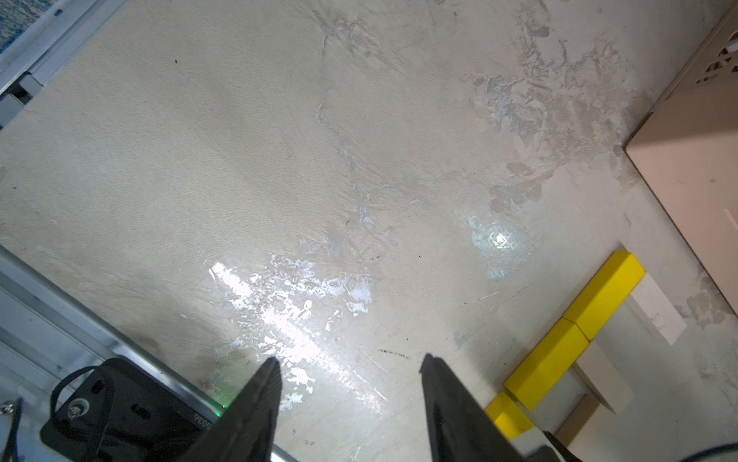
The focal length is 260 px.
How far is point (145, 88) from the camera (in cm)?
18.9
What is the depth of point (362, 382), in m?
0.236
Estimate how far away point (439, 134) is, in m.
0.234
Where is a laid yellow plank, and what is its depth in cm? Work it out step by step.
Pixel: (621, 273)
Edges: (578, 326), (634, 257)
Span in the image = √((634 − 578)² + (326 − 257)²) = 89 px
Real span ≈ 9.0 cm
Depth = focal length × real span / span in the image = 260 × 9.0 / 89 = 26.3 cm
